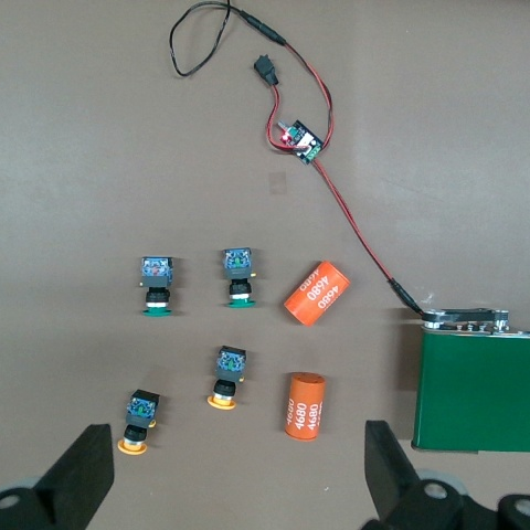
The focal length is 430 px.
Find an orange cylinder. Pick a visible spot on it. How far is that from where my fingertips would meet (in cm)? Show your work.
Where the fingertips would meet: at (241, 431), depth ≈ 16.4 cm
Orange cylinder: at (307, 387), depth ≈ 55.7 cm
Ahead = object depth - fingertip depth = 55.7 - 16.4 = 39.3 cm
Right of the fingertips ≈ 6.1 cm
Down from the fingertips ≈ 9.0 cm
Distance = sqrt(ahead^2 + right^2 + down^2) = sqrt(39.3^2 + 6.1^2 + 9.0^2) = 40.8 cm
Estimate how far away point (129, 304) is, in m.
0.58
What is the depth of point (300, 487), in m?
0.61
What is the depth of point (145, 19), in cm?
54.5
